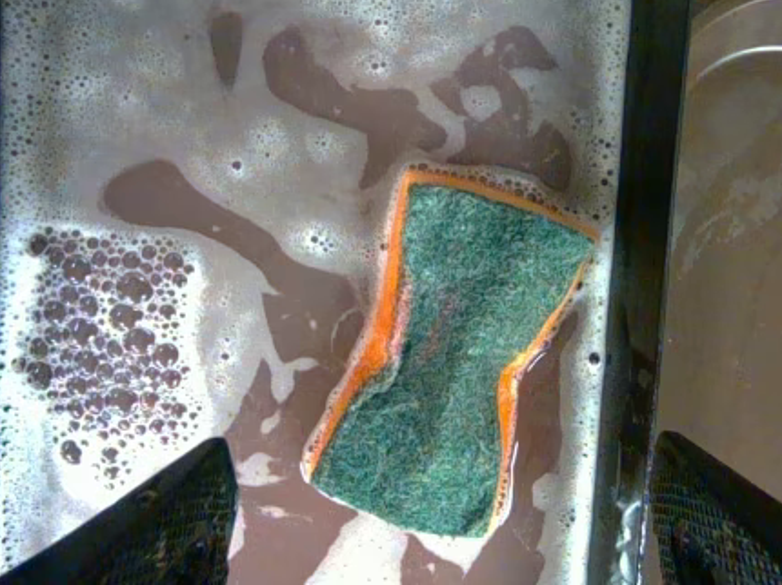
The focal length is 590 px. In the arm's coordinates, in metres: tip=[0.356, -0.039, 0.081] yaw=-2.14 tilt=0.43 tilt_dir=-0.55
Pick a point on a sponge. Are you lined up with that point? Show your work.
Sponge: at (446, 358)
Going straight down, the gripper lands at: (445, 381)
Gap right in the picture ≈ 0.001 m
Gap up in the picture ≈ 0.006 m
Picture right, in the arm's axes = (cos(yaw), sin(yaw)) = (cos(-2.14), sin(-2.14)) = (-0.539, -0.842)
Picture up, in the arm's axes = (-sin(yaw), cos(yaw)) = (0.842, -0.539)
Move = gap right × picture right + gap up × picture up = 0.001 × (-0.539, -0.842) + 0.006 × (0.842, -0.539) = (0.005, -0.004) m
New position = tip + move = (0.356, -0.039) + (0.005, -0.004) = (0.361, -0.043) m
Distance to move = √(0.005² + (-0.004)²) = 0.006 m
Lined up (within 0.02 m)? 0.006 < 0.02, so yes
